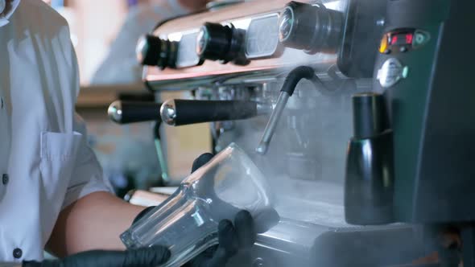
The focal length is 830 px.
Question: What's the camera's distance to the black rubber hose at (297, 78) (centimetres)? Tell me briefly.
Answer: The black rubber hose at (297, 78) sits 102.0 centimetres from the camera.

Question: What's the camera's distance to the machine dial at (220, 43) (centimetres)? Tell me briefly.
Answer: The machine dial at (220, 43) sits 118.6 centimetres from the camera.

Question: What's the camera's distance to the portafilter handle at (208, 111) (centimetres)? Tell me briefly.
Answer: The portafilter handle at (208, 111) sits 111.4 centimetres from the camera.

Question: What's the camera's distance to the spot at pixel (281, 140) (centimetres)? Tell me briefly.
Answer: The spot at pixel (281, 140) sits 130.5 centimetres from the camera.

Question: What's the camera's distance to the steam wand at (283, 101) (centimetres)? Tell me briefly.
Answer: The steam wand at (283, 101) sits 100.3 centimetres from the camera.

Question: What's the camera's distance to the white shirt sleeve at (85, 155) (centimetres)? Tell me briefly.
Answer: The white shirt sleeve at (85, 155) sits 140.7 centimetres from the camera.

